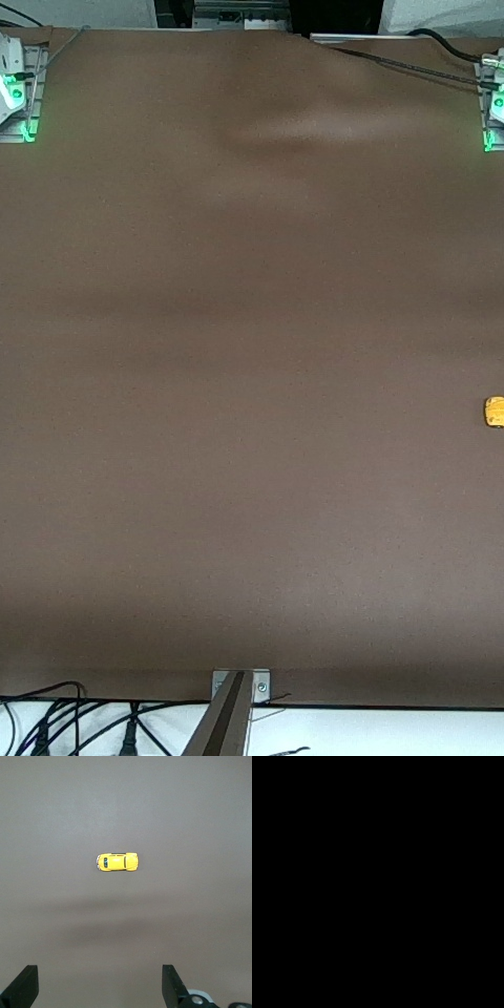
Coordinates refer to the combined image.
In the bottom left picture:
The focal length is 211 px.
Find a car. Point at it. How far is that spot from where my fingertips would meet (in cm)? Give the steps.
Where the fingertips would meet: pixel (101, 968), depth ≈ 16.4 cm
Car: pixel (117, 861), depth ≈ 54.2 cm
Ahead = object depth − fingertip depth = 54.2 − 16.4 = 37.8 cm
Right of the fingertips ≈ 1.8 cm
Down from the fingertips ≈ -13.2 cm
Total distance = √(ahead² + right² + down²) = √(37.8² + 1.8² + (-13.2)²) = 40.1 cm
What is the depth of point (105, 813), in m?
0.548
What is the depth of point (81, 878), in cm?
57.6
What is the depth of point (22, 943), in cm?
59.9
